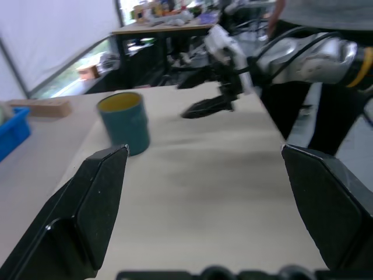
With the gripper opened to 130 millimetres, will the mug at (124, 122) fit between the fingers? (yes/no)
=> yes
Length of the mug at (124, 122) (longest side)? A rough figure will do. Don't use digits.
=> one hundred thirteen millimetres
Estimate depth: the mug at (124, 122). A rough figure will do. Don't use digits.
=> three hundred seventy-three millimetres
